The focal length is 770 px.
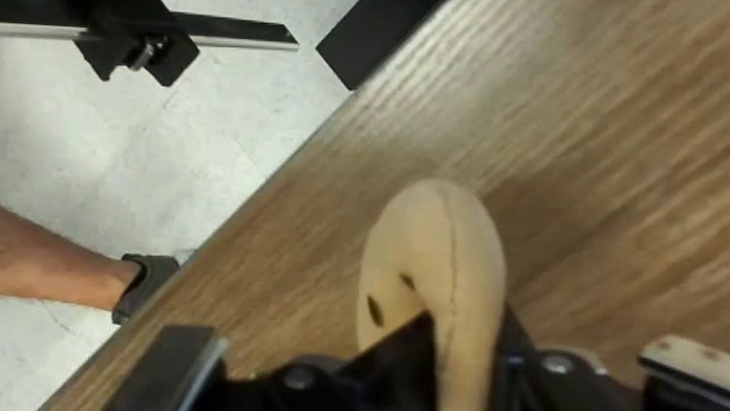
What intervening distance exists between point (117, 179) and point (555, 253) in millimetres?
950

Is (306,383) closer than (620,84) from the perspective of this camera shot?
Yes

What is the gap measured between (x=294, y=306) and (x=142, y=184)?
0.861m

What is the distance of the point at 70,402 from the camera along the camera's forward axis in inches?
11.04

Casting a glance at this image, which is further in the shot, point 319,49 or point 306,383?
point 319,49

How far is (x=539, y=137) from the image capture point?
0.636 ft

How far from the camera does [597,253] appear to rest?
0.631 ft

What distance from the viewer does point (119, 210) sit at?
1.069 metres

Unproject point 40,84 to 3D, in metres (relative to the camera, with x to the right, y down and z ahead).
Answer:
(-0.463, -0.172, 1.091)

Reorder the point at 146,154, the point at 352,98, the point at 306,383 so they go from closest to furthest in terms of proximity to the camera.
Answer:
the point at 306,383
the point at 352,98
the point at 146,154

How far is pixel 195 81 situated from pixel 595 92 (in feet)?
2.760

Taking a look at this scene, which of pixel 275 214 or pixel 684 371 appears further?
pixel 275 214

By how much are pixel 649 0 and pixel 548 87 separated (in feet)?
0.094

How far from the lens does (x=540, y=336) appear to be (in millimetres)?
202

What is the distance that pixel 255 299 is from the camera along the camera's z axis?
0.239m

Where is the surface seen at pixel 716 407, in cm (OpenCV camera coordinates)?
(5.3, 3.1, 11.8)

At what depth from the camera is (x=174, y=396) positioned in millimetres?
112

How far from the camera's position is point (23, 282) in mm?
832

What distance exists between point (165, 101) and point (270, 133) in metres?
0.162

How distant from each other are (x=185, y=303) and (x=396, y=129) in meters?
0.096

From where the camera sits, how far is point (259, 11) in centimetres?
91.0

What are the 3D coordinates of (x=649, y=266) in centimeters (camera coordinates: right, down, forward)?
(6.8, 1.5, 18.7)

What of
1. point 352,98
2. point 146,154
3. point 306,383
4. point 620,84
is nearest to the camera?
point 306,383
